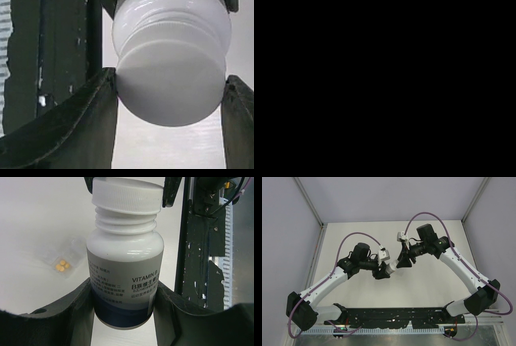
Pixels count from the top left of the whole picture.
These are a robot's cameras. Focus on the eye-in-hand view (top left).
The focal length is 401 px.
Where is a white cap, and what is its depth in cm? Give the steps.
Pixel: (169, 77)
Edge pixels: (116, 73), (224, 73)
Size in the image = 224 − 116 = 108 px
Actual size ≈ 3.7 cm
Depth = focal length × actual size / size in the image = 401 × 3.7 / 108 = 13.7 cm
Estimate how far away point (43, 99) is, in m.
0.448
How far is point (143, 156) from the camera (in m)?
0.405
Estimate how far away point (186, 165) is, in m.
0.391
